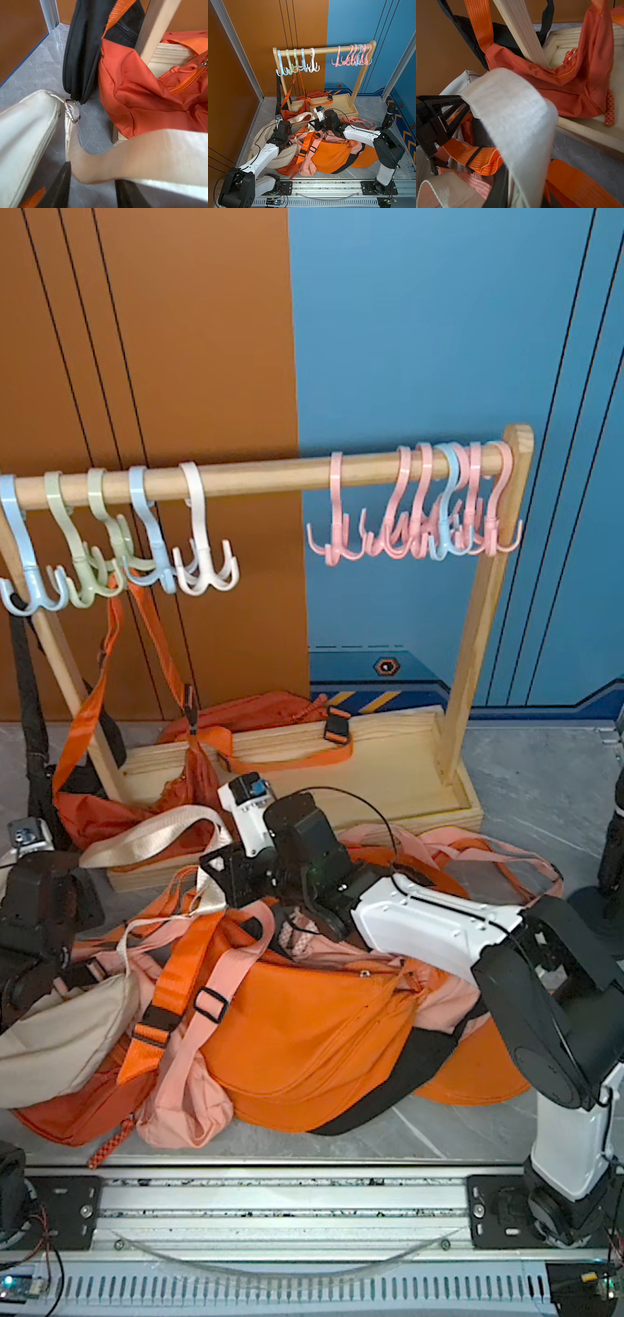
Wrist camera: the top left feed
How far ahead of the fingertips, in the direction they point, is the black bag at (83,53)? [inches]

2.7 in

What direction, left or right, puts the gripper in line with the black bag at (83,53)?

left

